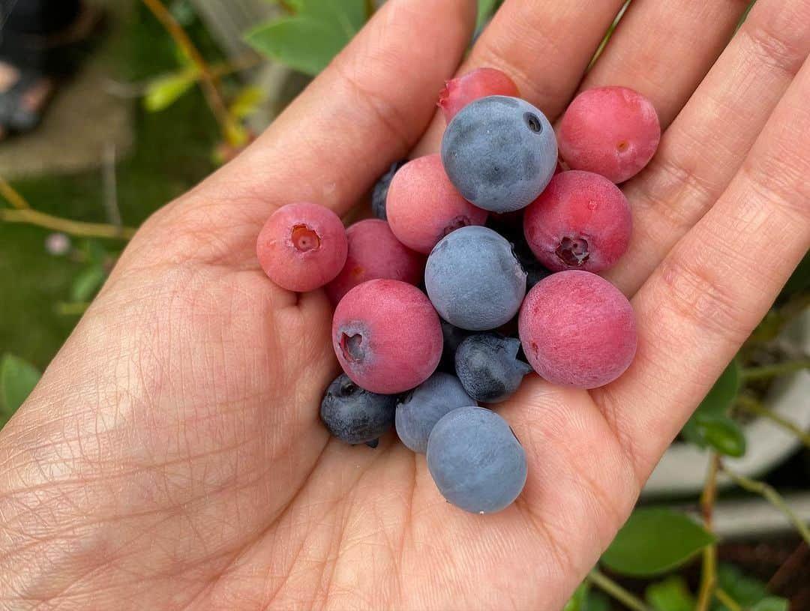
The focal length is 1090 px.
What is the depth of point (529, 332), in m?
0.18
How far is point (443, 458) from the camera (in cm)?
17.2
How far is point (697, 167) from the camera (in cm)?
20.6
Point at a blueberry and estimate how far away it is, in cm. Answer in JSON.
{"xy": [499, 153], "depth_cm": 17.9}
